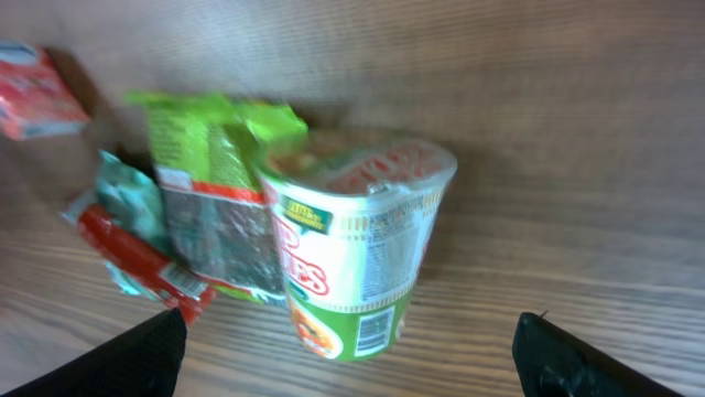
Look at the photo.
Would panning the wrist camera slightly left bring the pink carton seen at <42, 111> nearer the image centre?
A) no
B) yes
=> B)
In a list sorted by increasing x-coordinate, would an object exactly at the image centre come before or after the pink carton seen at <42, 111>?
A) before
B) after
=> B)
